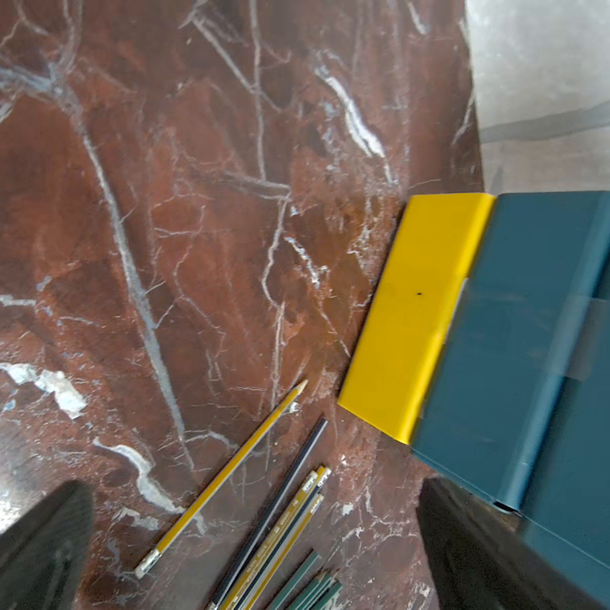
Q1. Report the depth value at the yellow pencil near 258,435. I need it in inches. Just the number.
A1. 10.8

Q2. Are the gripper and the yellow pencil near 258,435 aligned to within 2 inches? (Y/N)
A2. N

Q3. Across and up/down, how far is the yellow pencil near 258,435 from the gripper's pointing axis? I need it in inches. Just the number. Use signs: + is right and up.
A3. 0.1, -4.9

